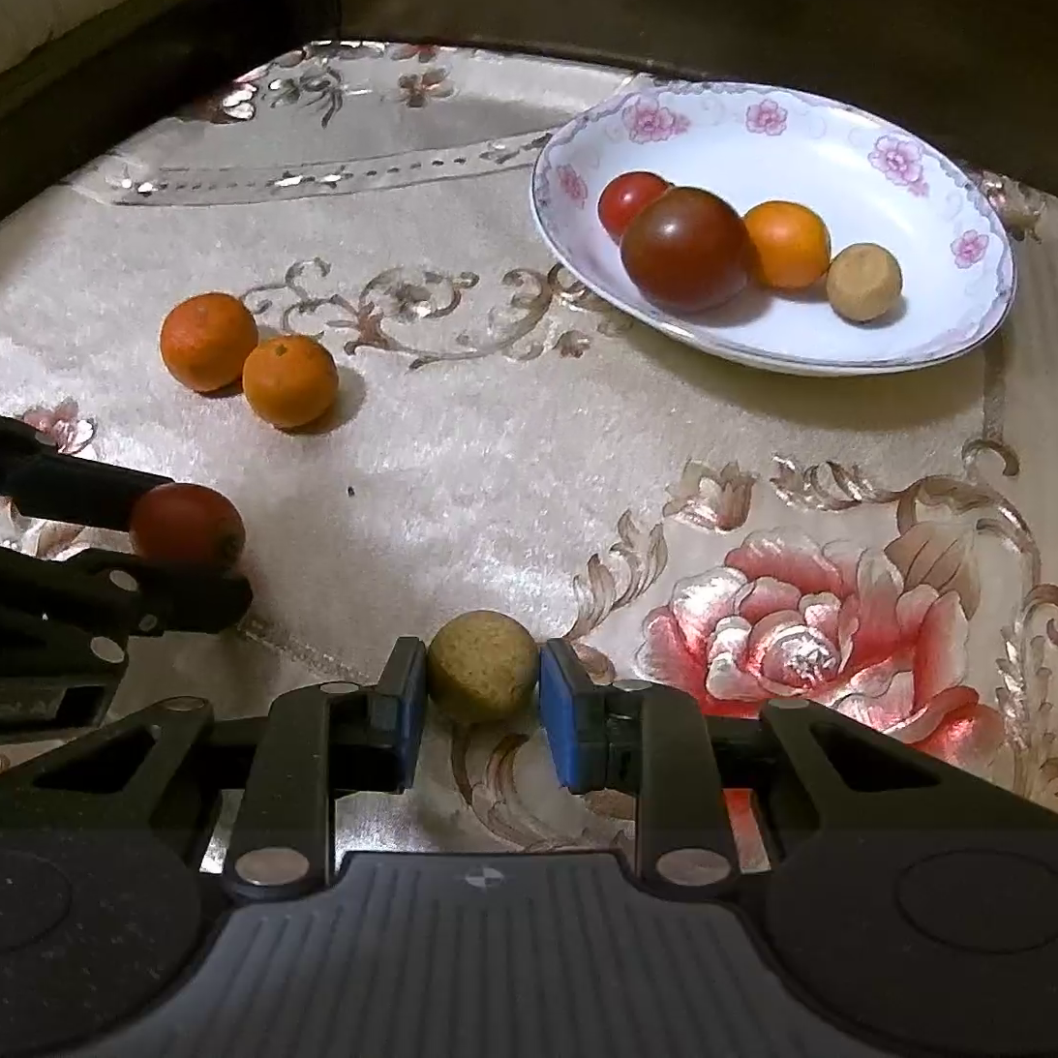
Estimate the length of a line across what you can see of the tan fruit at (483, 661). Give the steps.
Physical size ≈ 2.4 cm
Opposite edges: (483, 610), (483, 726)
Size in the image = 726 − 610 = 116 px
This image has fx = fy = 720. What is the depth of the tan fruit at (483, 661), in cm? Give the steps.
Distance from the camera = focal length × physical size / size in the image = 720 × 2.4 / 116 = 14.9 cm
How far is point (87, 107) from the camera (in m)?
0.33
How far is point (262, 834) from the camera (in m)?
0.06
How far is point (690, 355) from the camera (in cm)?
22.9
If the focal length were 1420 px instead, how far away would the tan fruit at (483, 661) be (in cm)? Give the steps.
Distance from the camera = focal length × physical size / size in the image = 1420 × 2.4 / 116 = 29.4 cm
